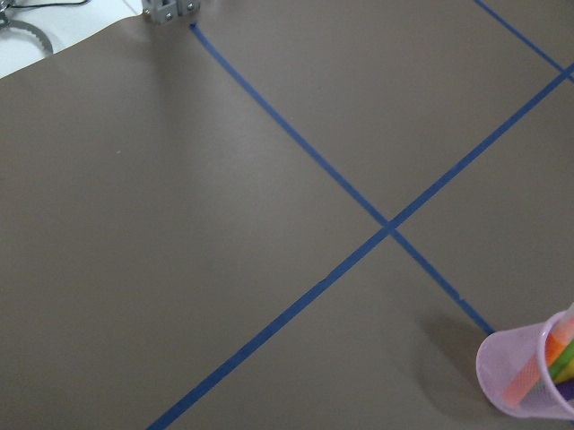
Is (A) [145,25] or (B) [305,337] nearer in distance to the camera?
(B) [305,337]

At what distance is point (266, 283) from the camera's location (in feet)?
1.354

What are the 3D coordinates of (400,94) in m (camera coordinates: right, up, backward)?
(0.146, 0.157, -0.535)

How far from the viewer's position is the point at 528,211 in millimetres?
492

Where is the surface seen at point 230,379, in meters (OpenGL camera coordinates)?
(-0.050, -0.146, -0.374)

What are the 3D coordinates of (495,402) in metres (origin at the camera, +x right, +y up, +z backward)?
(0.197, -0.176, -0.393)

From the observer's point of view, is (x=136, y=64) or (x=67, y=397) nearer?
(x=67, y=397)

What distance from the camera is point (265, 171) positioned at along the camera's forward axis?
46.2 cm

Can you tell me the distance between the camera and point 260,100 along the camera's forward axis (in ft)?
1.638

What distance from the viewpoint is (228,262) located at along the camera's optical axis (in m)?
0.415

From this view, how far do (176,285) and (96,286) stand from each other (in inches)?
2.86

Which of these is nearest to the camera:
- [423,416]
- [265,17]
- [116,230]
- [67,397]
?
[67,397]

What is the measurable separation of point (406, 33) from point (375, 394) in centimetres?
47.2

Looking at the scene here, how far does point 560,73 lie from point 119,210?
0.621 meters

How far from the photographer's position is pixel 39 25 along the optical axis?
516 millimetres

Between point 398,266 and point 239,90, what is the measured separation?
0.275m

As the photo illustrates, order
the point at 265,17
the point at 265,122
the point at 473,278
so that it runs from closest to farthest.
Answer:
the point at 473,278
the point at 265,122
the point at 265,17

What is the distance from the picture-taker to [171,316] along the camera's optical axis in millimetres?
388

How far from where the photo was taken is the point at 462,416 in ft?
1.276

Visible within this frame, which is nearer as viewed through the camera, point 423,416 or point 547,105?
point 423,416

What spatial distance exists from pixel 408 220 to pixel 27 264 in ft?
1.271

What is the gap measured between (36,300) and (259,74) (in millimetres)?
346

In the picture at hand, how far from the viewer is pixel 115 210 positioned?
420 mm
